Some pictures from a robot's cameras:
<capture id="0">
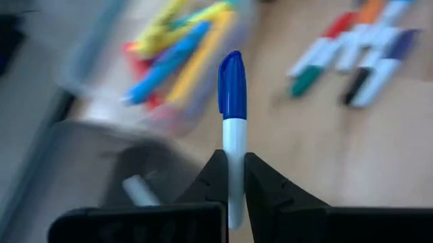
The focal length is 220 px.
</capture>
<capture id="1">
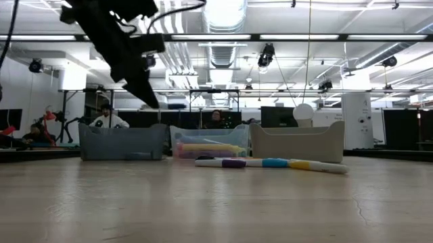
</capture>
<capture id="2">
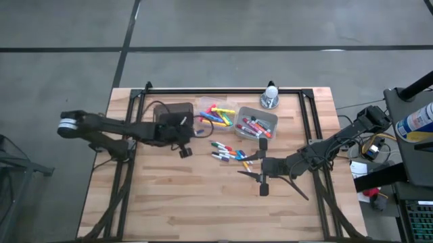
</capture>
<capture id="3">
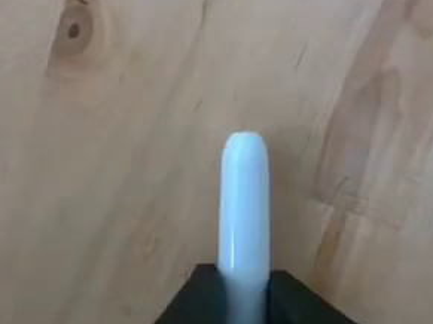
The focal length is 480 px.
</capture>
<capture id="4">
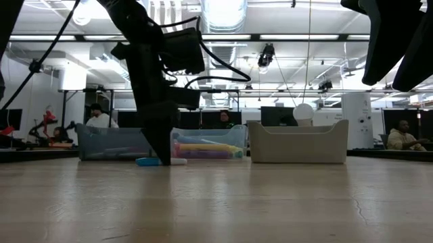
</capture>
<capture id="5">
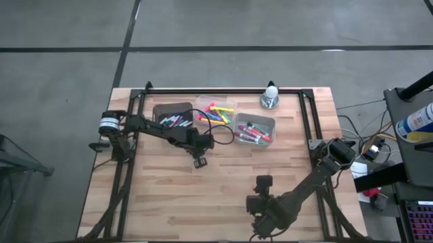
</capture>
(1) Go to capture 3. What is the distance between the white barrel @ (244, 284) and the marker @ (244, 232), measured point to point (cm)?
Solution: Around 1cm.
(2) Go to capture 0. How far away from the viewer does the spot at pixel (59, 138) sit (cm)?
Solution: I'd estimate 31cm.
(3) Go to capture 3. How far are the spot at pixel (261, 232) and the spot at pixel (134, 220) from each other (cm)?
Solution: Estimated: 3cm.
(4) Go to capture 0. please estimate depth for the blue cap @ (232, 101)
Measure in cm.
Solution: Its depth is about 11cm.
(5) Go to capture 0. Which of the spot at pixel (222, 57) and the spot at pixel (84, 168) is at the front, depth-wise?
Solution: The spot at pixel (222, 57), it seems.
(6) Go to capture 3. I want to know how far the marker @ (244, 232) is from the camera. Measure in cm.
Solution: It's about 10cm away.
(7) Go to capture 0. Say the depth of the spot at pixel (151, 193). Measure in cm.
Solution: Roughly 24cm from the viewpoint.
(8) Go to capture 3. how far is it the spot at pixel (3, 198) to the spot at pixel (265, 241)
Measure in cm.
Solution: roughly 6cm
